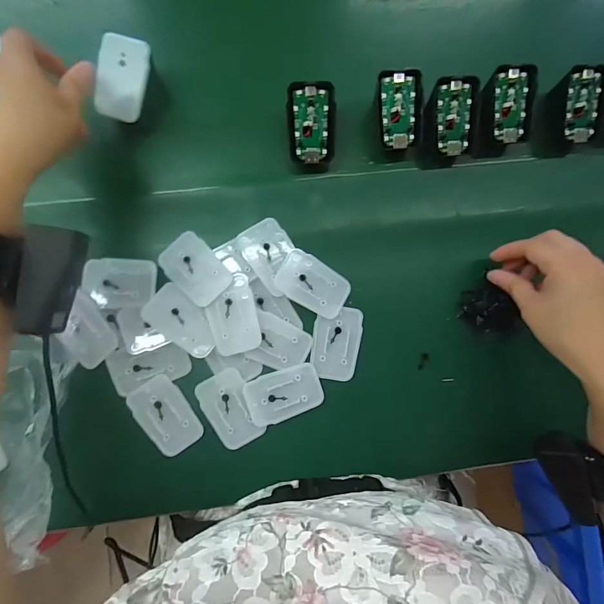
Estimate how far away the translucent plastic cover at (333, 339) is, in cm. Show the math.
Edge pixels: (344, 306), (334, 380)
Actual span ≈ 7.2 cm
Span in pixels = √((344 - 334)² + (380 - 306)²) = 75 px
Focal length ≈ 370 px
Distance = focal length × actual span / span in pixels = 370 × 7.2 / 75 = 35.5 cm
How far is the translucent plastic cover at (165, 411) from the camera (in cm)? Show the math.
Edge pixels: (143, 384), (187, 448)
Actual span ≈ 7.1 cm
Span in pixels = √((187 - 143)² + (448 - 384)²) = 78 px
Distance = focal length × actual span / span in pixels = 370 × 7.1 / 78 = 33.7 cm
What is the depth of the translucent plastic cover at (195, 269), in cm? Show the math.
Edge pixels: (171, 243), (219, 294)
Actual span ≈ 6.5 cm
Span in pixels = √((219 - 171)² + (294 - 243)²) = 70 px
Distance = focal length × actual span / span in pixels = 370 × 6.5 / 70 = 34.4 cm
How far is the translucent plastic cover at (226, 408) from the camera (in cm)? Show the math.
Edge pixels: (212, 375), (249, 443)
Actual span ≈ 7.1 cm
Span in pixels = √((249 - 212)² + (443 - 375)²) = 77 px
Distance = focal length × actual span / span in pixels = 370 × 7.1 / 77 = 34.1 cm
